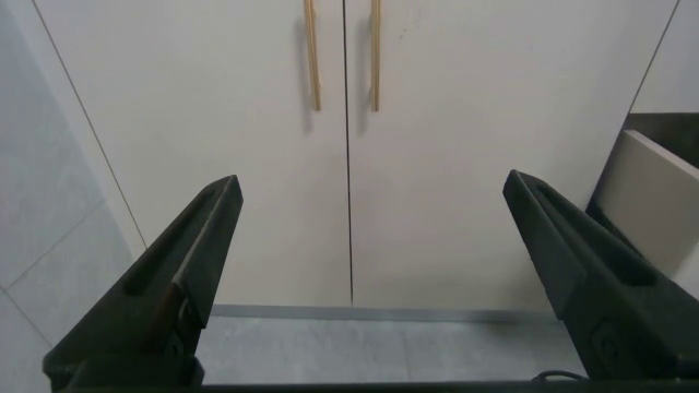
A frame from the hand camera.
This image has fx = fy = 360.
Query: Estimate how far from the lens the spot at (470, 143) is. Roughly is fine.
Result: approx. 53 centimetres
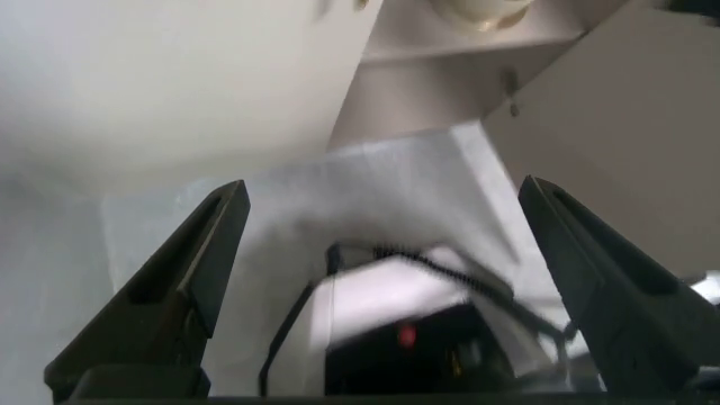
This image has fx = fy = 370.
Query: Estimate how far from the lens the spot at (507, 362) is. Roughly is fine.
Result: approx. 59 centimetres
